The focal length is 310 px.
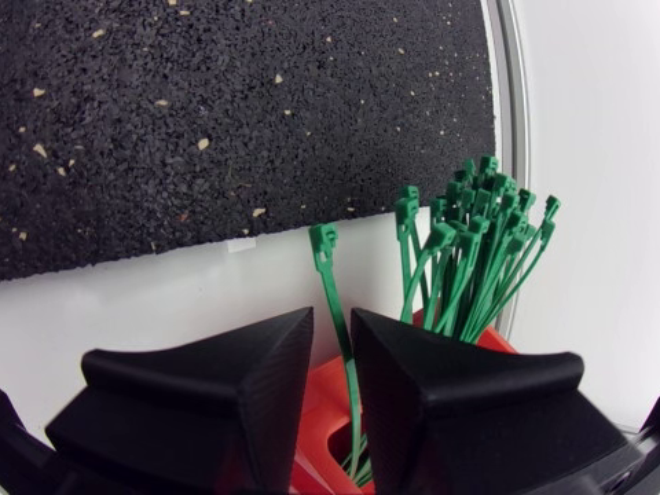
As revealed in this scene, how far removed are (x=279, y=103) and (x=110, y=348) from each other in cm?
13.1

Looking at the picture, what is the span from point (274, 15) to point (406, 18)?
118 mm

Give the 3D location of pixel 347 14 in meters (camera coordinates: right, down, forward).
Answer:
(0.009, -0.132, 0.141)

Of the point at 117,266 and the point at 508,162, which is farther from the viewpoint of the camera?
the point at 508,162

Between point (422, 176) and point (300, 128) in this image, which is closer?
point (300, 128)

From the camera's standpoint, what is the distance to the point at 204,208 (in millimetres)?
115

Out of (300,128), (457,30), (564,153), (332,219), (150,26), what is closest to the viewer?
(150,26)

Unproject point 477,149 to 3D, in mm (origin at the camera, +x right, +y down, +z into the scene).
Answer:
(151, -99, 283)

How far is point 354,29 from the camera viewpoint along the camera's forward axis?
0.483 feet

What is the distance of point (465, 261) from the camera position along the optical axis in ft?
0.36

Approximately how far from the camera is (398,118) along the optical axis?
0.612 feet

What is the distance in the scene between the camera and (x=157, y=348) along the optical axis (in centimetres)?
11.9

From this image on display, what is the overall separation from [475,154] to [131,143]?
0.29 m

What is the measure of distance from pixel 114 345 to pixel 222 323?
0.177ft

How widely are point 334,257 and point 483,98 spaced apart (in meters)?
0.26

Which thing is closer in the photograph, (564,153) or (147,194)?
(147,194)

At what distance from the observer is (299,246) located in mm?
166

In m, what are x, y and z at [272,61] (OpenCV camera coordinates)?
(-0.026, -0.083, 0.120)

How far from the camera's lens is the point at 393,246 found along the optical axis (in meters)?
0.22

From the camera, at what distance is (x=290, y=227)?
145 millimetres

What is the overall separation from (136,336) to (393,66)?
0.685 feet

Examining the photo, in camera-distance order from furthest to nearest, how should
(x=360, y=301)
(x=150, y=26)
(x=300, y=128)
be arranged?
(x=360, y=301) → (x=300, y=128) → (x=150, y=26)

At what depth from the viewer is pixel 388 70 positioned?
17.3cm
